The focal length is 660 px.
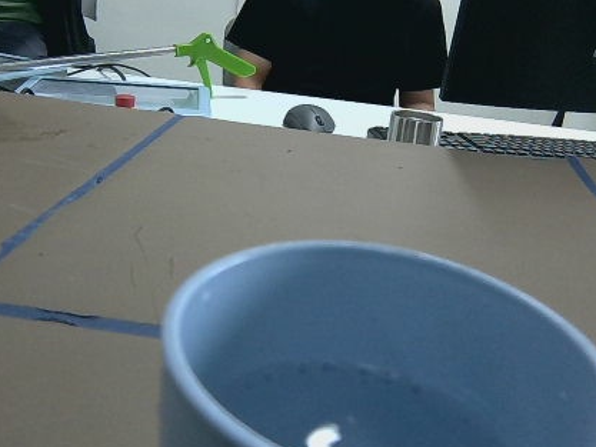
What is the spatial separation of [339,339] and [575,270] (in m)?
0.315

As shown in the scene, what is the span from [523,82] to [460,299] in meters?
0.658

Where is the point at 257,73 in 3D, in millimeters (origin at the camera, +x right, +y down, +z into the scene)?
(-95, -355, 1547)

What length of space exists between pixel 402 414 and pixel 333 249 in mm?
42

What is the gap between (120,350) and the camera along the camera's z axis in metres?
0.287

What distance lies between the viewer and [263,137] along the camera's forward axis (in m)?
0.630

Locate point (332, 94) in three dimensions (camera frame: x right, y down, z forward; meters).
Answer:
(0.082, -0.307, 1.557)

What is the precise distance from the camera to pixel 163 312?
0.321 meters

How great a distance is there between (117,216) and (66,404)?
0.614 ft

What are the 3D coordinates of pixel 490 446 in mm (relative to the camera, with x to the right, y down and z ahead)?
(41, 47, 143)

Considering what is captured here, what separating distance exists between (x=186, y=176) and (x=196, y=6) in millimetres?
2156

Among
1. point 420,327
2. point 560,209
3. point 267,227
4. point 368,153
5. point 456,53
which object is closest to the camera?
point 420,327

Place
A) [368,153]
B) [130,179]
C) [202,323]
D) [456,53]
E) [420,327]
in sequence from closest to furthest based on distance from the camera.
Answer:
[202,323]
[420,327]
[130,179]
[368,153]
[456,53]

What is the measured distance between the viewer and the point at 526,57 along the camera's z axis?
72.3 centimetres

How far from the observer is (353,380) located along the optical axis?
15.1 centimetres

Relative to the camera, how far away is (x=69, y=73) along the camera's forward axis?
3.913 feet

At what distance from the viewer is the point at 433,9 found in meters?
1.551

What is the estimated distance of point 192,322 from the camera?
0.404 ft

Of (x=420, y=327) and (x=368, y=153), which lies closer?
(x=420, y=327)

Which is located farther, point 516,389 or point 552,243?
point 552,243

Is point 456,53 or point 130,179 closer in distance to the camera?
point 130,179

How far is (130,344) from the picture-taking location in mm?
291

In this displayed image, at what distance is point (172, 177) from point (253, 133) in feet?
0.511
